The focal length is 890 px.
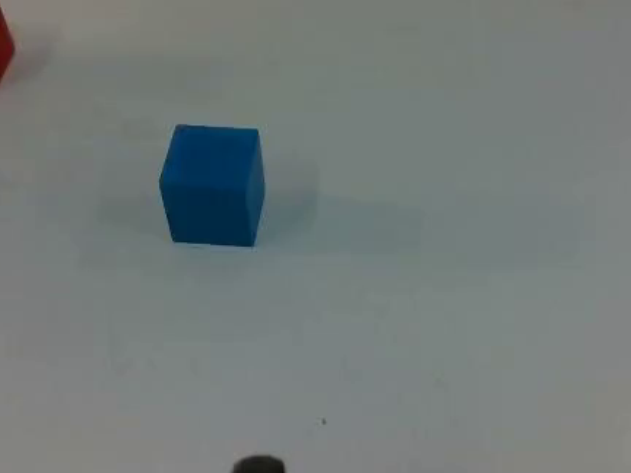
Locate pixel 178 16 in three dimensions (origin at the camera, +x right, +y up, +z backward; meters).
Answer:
(-0.103, 0.166, -0.688)

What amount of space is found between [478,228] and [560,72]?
0.570ft

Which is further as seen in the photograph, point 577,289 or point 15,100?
point 15,100

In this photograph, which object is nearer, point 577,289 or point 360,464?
point 360,464

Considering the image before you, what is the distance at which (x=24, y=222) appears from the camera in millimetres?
536

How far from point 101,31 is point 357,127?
215mm

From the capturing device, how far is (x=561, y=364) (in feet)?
1.52

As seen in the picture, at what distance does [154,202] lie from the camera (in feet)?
1.79

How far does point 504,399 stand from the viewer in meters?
0.45

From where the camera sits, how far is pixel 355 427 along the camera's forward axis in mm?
438

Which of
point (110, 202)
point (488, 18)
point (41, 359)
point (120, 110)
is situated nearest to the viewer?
point (41, 359)

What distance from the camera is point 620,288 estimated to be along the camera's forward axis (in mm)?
502

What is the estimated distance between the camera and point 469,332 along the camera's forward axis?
48.0 cm

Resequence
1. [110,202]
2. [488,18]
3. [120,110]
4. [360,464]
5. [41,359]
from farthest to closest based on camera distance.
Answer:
1. [488,18]
2. [120,110]
3. [110,202]
4. [41,359]
5. [360,464]

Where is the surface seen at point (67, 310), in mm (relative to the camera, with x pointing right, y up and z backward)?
(-136, -41, -489)

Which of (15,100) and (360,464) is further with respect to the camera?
(15,100)

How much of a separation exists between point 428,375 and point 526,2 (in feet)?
1.21

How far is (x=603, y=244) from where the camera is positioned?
0.53 m

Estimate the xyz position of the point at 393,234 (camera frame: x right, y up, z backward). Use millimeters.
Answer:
(47, 1, -530)

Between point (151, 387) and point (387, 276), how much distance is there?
14.6 cm

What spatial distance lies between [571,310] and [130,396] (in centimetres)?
24.2

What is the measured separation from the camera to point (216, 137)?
51.3 centimetres

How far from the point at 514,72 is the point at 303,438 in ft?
1.10
